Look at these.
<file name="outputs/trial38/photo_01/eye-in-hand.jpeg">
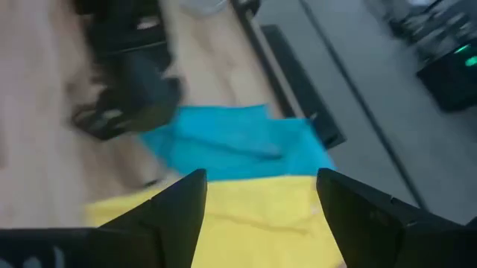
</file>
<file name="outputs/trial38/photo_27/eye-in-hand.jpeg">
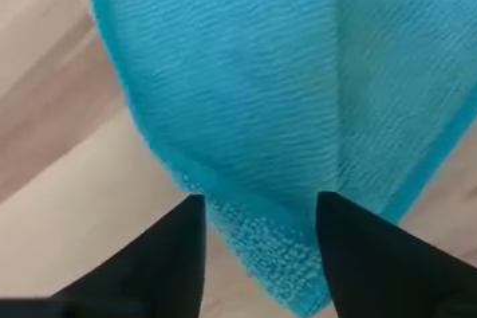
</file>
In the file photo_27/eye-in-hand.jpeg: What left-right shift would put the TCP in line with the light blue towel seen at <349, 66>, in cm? 2.6 cm right.
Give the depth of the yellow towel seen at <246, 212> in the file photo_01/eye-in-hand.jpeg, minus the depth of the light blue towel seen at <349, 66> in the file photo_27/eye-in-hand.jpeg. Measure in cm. 30.9 cm.
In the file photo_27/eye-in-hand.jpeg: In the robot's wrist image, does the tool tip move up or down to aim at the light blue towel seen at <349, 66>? Up.
